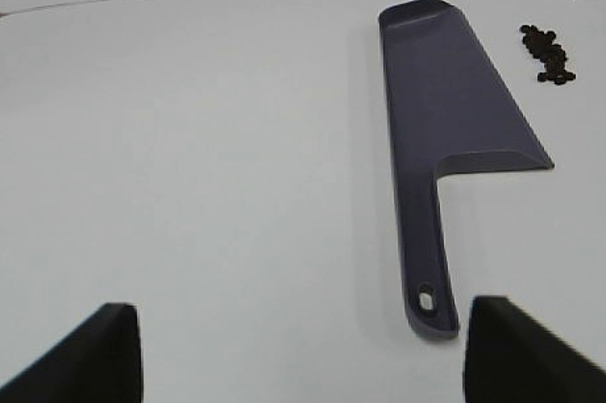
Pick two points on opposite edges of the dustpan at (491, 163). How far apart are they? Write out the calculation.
True size ≈ 10.9 cm
Opposite edges: (393, 172), (549, 158)
Apparent size = sqrt((549 - 393)^2 + (172 - 158)^2) = 157 px
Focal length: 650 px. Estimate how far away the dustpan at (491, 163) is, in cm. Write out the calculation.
Depth = focal length * true size / apparent size = 650 * 10.9 / 157 = 45.1 cm
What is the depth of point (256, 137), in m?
0.50
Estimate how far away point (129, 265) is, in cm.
43.6
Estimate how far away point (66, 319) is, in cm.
41.3
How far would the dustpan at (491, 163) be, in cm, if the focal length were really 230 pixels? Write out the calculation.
Depth = focal length * true size / apparent size = 230 * 10.9 / 157 = 16.0 cm
